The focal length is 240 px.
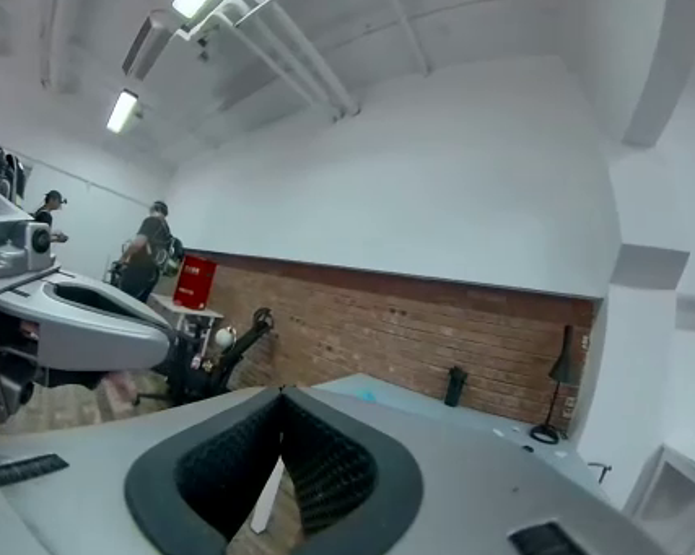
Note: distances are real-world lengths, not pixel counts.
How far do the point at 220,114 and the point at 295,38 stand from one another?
5.740 feet

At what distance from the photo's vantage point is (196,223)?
2833 mm

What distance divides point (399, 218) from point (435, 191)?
0.279m

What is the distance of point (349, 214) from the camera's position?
1.741m

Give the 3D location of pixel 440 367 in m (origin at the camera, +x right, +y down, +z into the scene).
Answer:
(0.545, 0.510, 1.401)

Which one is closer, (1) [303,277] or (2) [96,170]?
(1) [303,277]

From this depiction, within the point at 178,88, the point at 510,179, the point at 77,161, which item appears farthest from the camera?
the point at 77,161

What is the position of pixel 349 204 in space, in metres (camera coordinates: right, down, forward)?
(0.023, -0.531, 1.759)

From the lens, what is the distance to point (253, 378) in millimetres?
1994

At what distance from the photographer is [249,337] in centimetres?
161.9

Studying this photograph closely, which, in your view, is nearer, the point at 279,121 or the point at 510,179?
the point at 510,179

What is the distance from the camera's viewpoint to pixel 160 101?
2080mm

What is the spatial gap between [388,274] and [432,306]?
1.080 ft

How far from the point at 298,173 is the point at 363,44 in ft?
4.002

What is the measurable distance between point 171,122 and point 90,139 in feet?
6.036

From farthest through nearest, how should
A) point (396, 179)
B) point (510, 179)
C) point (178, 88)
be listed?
point (178, 88) → point (396, 179) → point (510, 179)

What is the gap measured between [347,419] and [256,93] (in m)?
2.964

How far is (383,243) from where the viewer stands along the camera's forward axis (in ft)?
5.196

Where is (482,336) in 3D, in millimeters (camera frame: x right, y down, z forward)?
(757, 324, 1338)

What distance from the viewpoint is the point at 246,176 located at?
8.136 ft

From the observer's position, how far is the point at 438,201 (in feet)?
4.804

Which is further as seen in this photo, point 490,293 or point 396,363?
point 396,363

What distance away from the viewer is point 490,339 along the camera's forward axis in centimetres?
131.5
